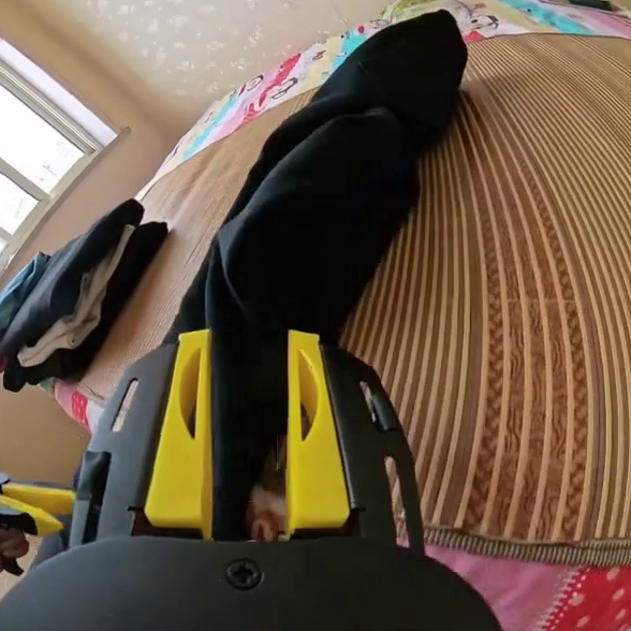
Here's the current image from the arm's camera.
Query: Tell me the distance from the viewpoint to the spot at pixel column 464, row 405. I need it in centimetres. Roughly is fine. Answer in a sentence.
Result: The estimated depth of the spot at pixel column 464, row 405 from the camera is 16 centimetres.
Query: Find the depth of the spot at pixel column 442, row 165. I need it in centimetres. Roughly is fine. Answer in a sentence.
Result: The spot at pixel column 442, row 165 appears at a camera distance of 30 centimetres.
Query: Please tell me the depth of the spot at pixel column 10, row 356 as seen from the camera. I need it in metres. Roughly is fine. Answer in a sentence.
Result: The spot at pixel column 10, row 356 appears at a camera distance of 0.40 metres.
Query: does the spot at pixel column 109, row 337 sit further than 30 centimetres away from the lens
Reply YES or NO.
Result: YES
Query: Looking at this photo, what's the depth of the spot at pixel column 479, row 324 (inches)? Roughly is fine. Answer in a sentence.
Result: From the lens, the spot at pixel column 479, row 324 is about 7 inches away.
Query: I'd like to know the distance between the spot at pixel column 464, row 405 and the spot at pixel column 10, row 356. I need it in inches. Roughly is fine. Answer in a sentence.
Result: Between the spot at pixel column 464, row 405 and the spot at pixel column 10, row 356, the distance is 30 inches.
